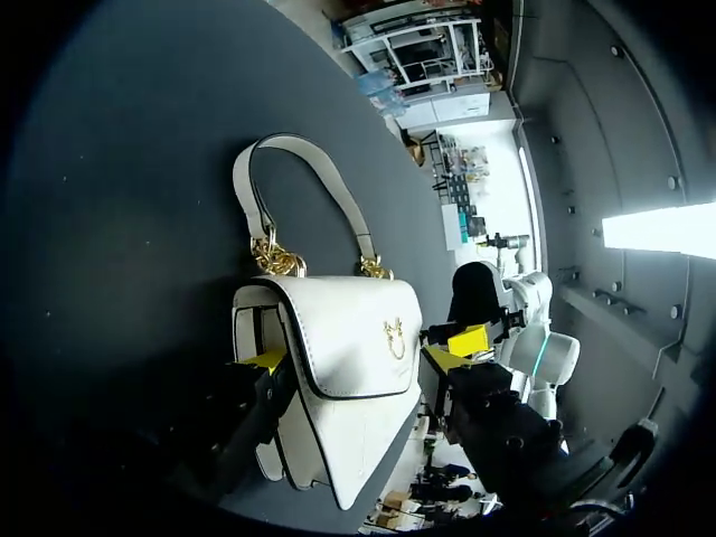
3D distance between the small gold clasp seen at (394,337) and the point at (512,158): 6.441 meters.
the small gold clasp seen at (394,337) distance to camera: 0.171 meters.
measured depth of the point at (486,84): 3.149 meters.
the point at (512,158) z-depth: 4.542 meters.
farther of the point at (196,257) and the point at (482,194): The point at (482,194).
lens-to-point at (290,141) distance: 0.160 meters.
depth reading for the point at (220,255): 0.115 meters.
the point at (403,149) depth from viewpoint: 0.575 meters.
